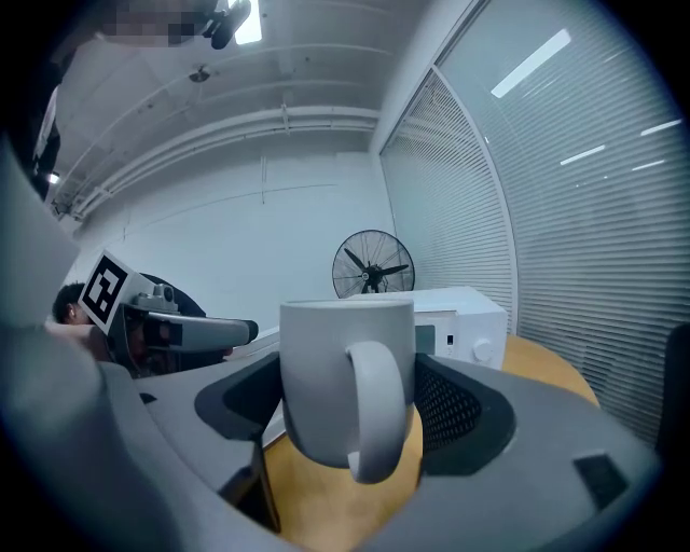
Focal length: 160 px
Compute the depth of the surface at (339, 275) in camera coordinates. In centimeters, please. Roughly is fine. ~153 cm
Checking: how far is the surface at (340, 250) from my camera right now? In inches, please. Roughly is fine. ~59 in
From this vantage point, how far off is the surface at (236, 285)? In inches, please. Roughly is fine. ~62 in
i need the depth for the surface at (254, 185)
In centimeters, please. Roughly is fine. ~162 cm
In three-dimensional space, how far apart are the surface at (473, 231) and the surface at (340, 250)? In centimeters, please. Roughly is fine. ~107 cm
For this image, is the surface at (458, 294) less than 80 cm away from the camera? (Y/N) Y
